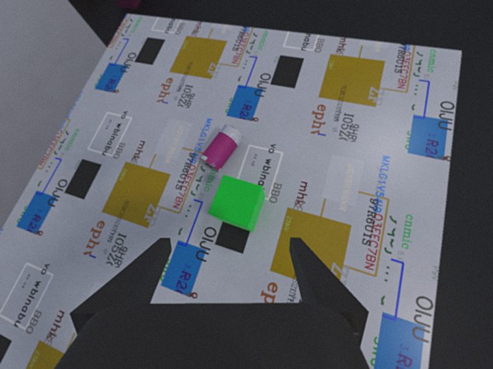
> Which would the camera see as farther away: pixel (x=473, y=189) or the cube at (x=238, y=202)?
pixel (x=473, y=189)
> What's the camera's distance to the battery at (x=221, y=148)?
~12.3 in
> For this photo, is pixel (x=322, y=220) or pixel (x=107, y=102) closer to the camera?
pixel (x=322, y=220)
